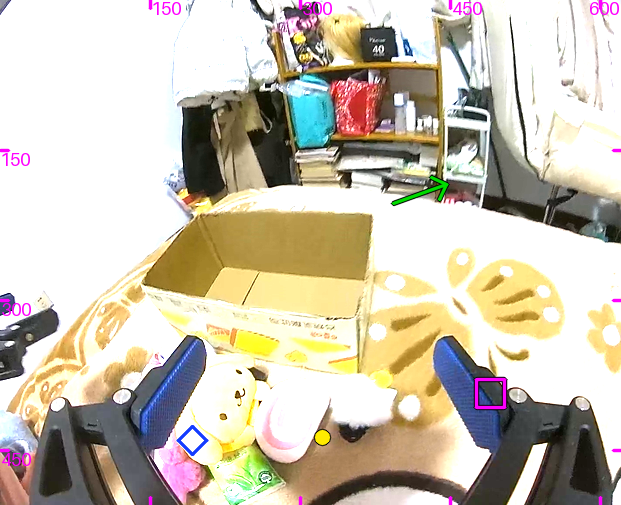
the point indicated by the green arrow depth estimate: 1058 mm
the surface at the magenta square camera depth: 60 mm
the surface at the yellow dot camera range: 214 mm
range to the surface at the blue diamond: 154 mm
